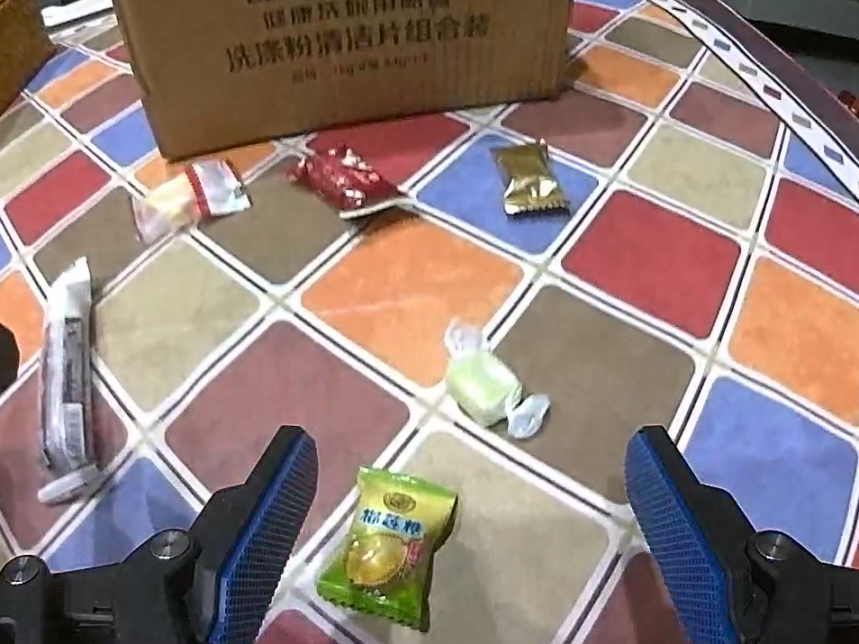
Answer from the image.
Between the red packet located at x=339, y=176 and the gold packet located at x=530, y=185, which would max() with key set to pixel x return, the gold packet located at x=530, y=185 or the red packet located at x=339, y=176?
the gold packet
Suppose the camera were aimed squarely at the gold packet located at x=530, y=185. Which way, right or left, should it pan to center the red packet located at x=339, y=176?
left
